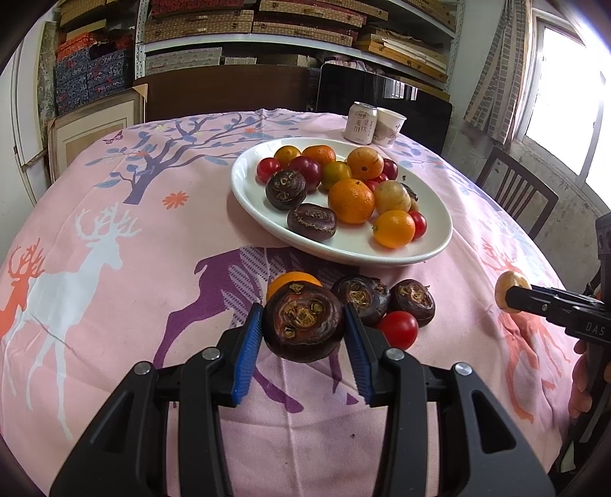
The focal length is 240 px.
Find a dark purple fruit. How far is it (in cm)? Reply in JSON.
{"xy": [302, 316], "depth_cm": 10.9}
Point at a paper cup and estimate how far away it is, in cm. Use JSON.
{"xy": [391, 121], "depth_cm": 43.4}
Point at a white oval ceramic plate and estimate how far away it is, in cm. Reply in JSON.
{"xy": [355, 237], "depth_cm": 21.9}
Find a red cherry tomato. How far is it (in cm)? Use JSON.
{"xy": [400, 328], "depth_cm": 13.5}
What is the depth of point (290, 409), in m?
0.114
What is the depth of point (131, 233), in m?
0.188
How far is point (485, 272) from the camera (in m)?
0.212
